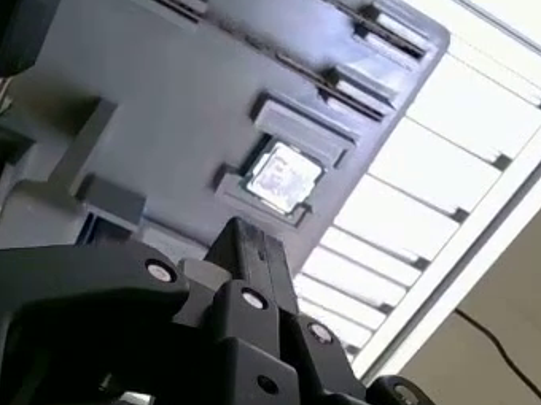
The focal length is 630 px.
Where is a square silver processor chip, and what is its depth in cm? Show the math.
Pixel: (284, 177)
Edge pixels: (259, 161), (309, 195)
Apparent size = sqrt((309 - 259)**2 + (195 - 161)**2) = 60 px
Actual size ~ 3.5 cm
Depth = focal length * actual size / apparent size = 630 * 3.5 / 60 = 36.8 cm
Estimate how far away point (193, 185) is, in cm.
36.9
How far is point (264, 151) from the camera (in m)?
0.348
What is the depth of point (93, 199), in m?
0.343
